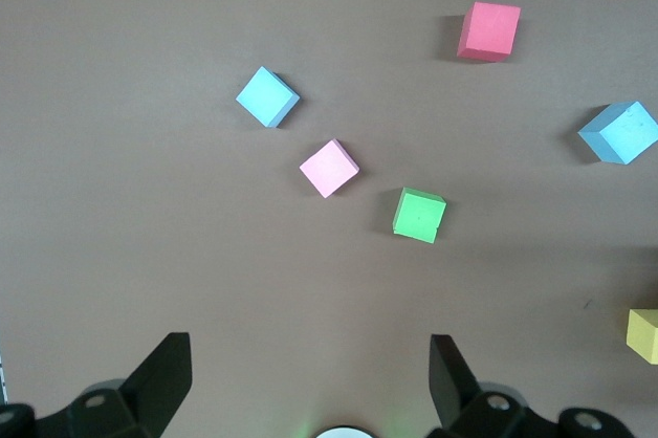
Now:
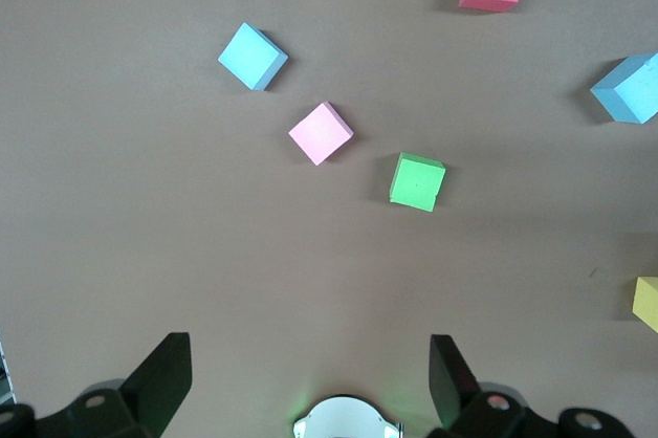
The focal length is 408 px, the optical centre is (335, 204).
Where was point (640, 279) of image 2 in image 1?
[632, 311]
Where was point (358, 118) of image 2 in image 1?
[364, 155]
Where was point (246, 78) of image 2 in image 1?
[261, 116]
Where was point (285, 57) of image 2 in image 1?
[297, 97]
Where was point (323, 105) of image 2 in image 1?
[332, 142]
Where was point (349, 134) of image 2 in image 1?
[356, 170]
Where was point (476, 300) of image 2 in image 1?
[475, 330]
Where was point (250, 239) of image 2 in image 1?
[258, 268]
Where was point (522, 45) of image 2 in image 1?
[515, 91]
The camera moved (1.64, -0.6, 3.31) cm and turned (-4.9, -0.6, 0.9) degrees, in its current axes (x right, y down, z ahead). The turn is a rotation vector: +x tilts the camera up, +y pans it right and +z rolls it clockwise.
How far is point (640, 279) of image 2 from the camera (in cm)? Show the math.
Same point in image 1: (632, 311)
Lens distortion: small
Without the rotation = (632, 311) rotated by (4.9, 0.6, -0.9) degrees = (635, 270)
Shift in y = 270 − 279 = -9 px, too small to triangulate
Depth by eye ≈ 61.0 cm
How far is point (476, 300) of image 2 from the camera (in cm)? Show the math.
Same point in image 1: (475, 330)
Lens distortion: small
Without the rotation = (475, 330) rotated by (4.9, 0.6, -0.9) degrees = (478, 291)
Shift in y = 291 − 300 = -9 px, too small to triangulate
Depth by eye ≈ 65.0 cm
